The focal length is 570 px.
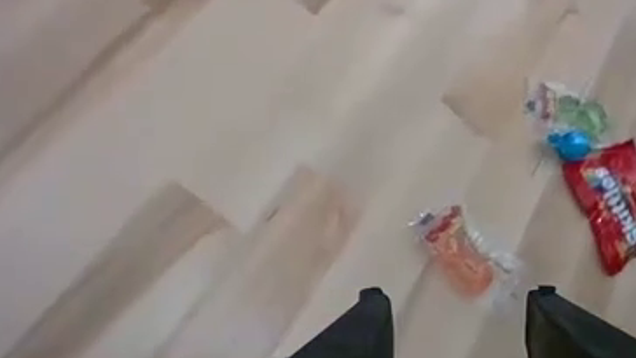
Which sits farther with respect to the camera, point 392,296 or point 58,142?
point 392,296

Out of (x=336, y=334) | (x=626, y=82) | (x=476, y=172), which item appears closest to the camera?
(x=336, y=334)

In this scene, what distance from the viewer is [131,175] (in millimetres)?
271

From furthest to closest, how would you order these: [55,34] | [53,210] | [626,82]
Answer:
[626,82]
[55,34]
[53,210]

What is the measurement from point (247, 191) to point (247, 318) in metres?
0.06

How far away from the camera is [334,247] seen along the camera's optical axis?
11.40 inches

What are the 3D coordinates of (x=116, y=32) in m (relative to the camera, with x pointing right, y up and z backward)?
(-0.094, 0.069, -0.292)

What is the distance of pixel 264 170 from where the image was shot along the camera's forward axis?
292 mm

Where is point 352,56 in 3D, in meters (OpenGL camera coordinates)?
(0.021, 0.070, -0.332)

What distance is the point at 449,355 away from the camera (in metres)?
0.29

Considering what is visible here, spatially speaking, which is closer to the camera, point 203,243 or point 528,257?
point 203,243

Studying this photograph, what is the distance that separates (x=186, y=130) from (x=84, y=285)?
84 mm

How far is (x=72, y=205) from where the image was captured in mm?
259

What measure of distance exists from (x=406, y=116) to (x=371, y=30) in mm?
57

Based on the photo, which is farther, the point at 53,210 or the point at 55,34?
the point at 55,34

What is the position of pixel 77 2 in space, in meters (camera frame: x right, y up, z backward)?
(-0.110, 0.082, -0.291)

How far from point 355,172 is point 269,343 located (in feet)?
0.33

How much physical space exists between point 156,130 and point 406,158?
131mm

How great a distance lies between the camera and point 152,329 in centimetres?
25.1

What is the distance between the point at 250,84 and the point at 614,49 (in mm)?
290

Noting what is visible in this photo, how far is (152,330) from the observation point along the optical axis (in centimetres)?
25.1

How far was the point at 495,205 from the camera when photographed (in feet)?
1.08

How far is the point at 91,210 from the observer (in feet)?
0.86
